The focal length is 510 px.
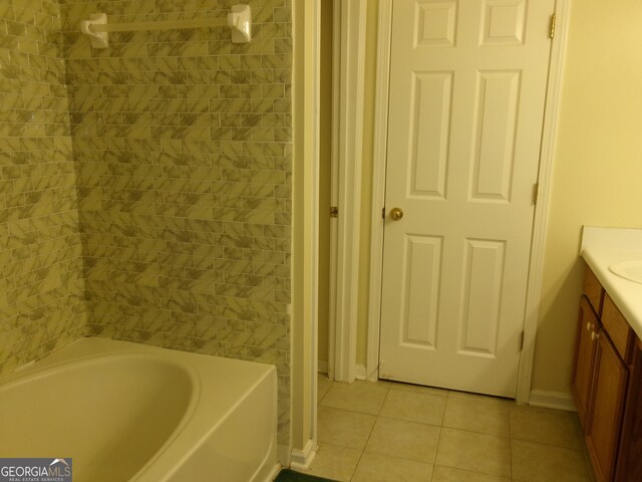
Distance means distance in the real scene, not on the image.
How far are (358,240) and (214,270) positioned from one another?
0.93 m

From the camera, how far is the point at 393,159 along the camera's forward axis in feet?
8.32

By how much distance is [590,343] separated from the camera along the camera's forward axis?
210 cm

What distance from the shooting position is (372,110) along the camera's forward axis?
2510mm

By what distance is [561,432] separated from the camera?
231cm

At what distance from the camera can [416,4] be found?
237cm

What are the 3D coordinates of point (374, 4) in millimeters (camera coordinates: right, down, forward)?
(255, -1120, 2412)

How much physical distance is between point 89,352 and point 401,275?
1500 mm

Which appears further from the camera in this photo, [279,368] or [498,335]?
[498,335]

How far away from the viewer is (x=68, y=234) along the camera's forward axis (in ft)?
6.64

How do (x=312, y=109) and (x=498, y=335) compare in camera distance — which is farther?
(x=498, y=335)

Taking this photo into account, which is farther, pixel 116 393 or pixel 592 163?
pixel 592 163

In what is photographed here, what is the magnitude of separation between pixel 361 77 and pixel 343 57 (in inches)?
5.1

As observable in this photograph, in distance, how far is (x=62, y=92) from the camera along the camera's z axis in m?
1.96

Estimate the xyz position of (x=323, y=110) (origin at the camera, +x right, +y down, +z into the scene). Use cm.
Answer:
(1, -66, 260)

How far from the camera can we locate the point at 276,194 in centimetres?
182

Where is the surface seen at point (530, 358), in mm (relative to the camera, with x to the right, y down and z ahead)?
(1033, 582, 2512)

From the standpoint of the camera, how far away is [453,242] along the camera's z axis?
2.53 metres

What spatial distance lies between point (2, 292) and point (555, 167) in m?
2.30

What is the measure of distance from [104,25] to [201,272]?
0.96 metres

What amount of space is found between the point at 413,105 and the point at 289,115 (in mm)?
925
